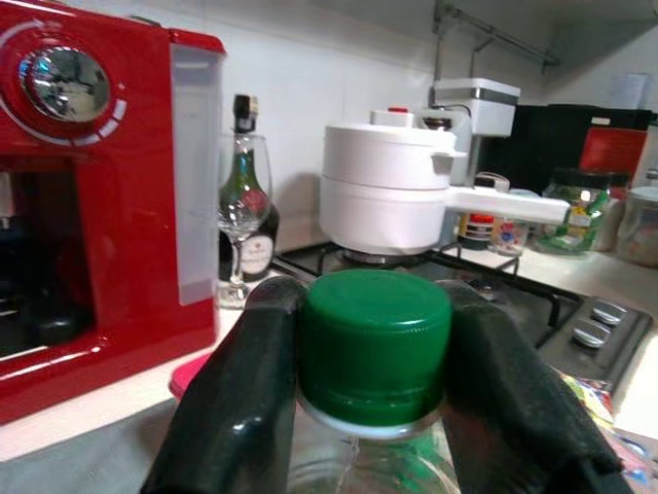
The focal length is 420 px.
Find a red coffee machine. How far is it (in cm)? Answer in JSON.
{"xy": [110, 112], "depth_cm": 27.6}
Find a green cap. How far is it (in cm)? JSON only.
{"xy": [375, 326], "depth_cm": 6.9}
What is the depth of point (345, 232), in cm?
57.0
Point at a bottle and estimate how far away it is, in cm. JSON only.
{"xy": [259, 246], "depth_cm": 52.3}
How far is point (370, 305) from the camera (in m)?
0.076
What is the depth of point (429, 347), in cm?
7.2
